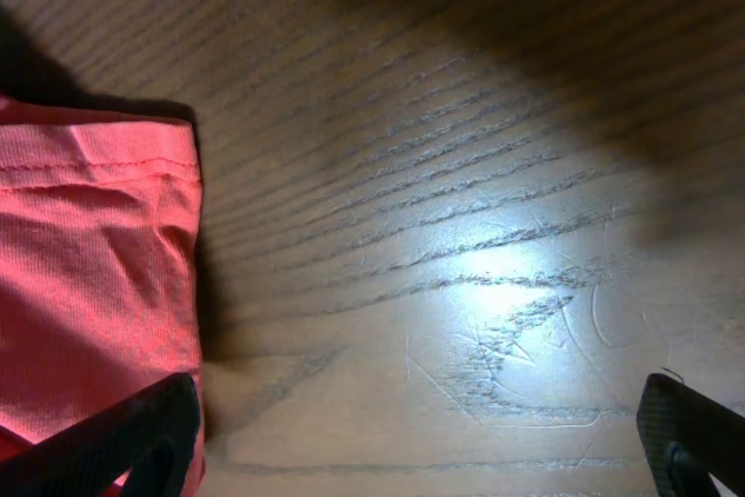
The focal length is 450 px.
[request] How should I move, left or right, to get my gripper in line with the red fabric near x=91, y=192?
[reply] left
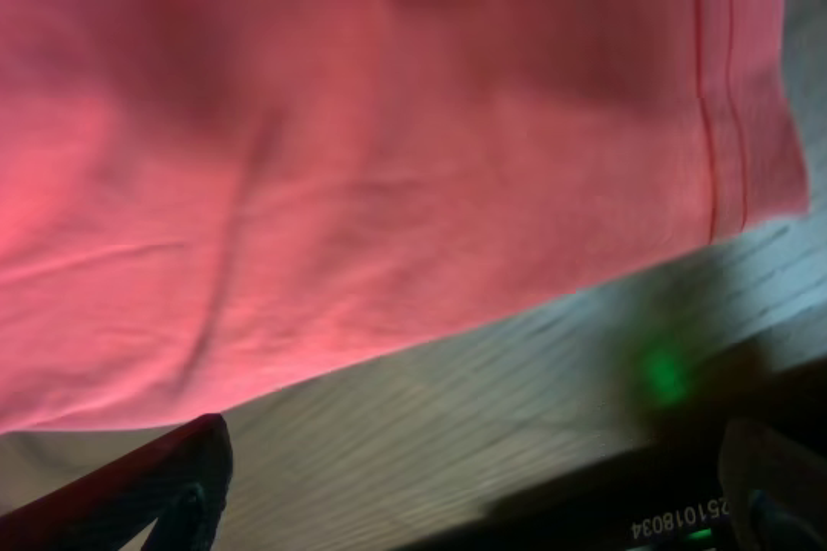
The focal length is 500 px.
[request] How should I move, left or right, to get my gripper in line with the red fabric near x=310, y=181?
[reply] left
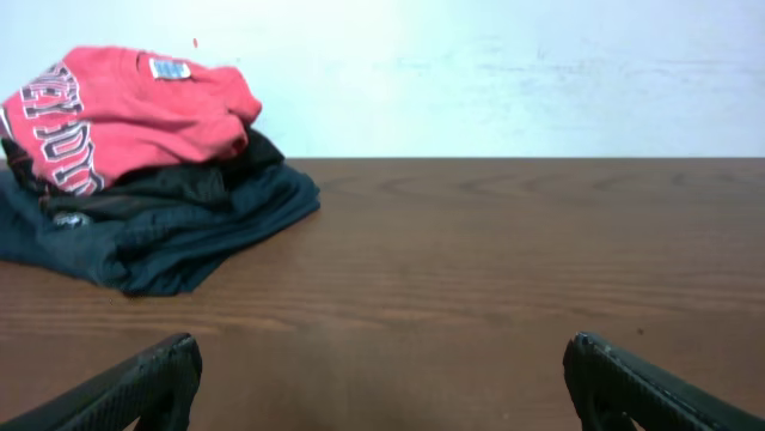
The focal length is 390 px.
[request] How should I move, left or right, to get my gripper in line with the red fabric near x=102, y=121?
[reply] left
